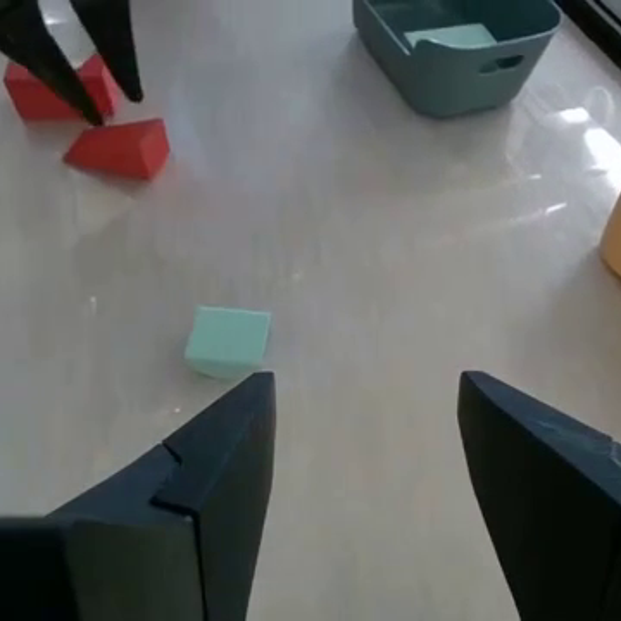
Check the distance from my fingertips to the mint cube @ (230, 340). 16.7 cm
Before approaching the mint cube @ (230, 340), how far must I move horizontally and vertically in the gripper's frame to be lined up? 5.7 cm left, then 5.3 cm down
